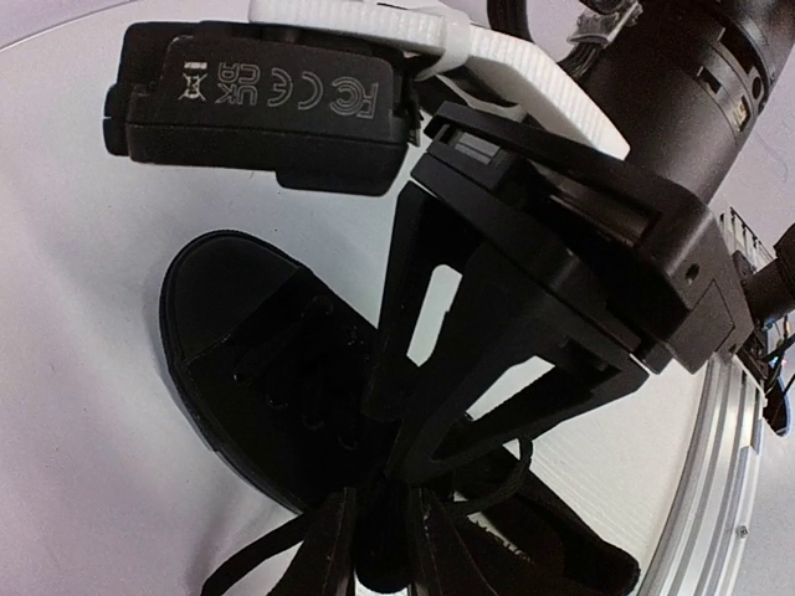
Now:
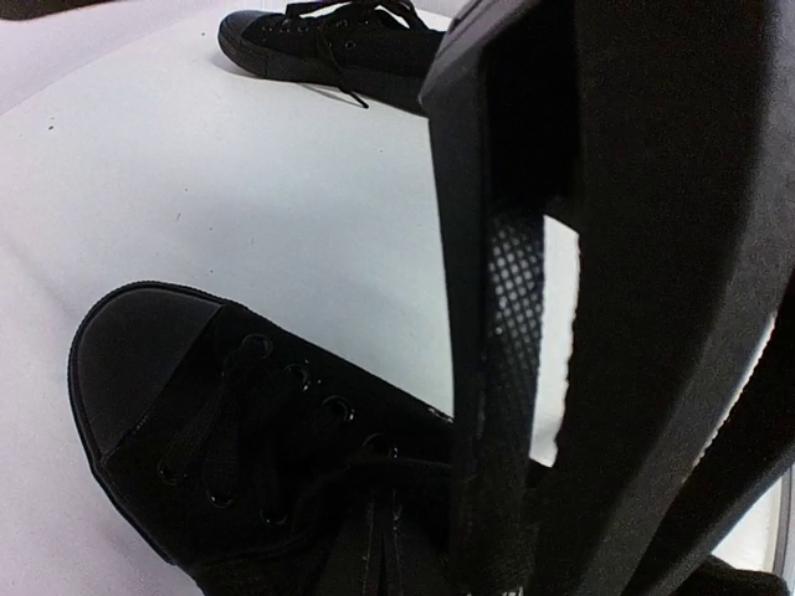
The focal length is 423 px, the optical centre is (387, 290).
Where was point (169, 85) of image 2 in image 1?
hidden
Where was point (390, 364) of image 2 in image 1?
hidden
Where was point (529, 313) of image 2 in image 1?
moved
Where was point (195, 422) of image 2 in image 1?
[272, 347]
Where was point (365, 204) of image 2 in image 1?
hidden
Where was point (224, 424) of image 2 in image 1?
[293, 352]
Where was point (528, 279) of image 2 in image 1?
moved
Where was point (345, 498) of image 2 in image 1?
[365, 418]
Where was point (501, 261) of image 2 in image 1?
moved
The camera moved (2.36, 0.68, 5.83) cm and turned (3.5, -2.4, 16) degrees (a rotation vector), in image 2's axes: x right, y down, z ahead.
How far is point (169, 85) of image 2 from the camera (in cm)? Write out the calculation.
Same point in image 1: hidden, so can't triangulate
Depth by eye ≈ 31.4 cm
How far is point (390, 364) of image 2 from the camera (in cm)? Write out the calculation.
Same point in image 1: hidden, so can't triangulate
Depth by eye ≈ 17.6 cm
